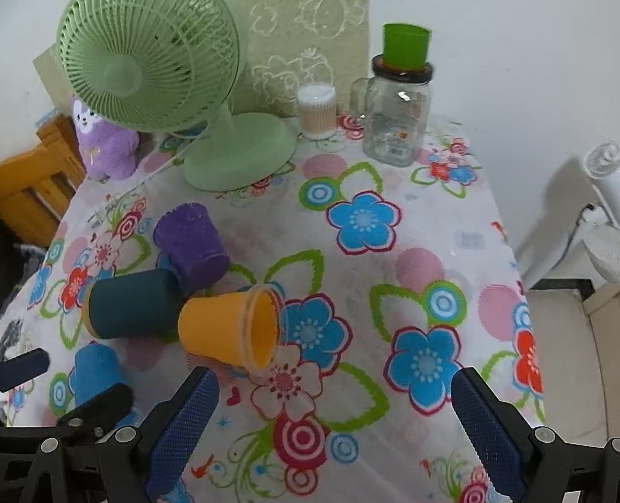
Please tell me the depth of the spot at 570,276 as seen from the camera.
0.913 meters
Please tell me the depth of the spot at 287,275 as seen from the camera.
0.317 meters
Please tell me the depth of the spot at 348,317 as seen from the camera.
0.284 meters
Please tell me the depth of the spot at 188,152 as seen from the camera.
0.439 meters
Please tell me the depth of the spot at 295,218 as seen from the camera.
0.359 meters
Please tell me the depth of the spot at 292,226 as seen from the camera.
0.353 meters
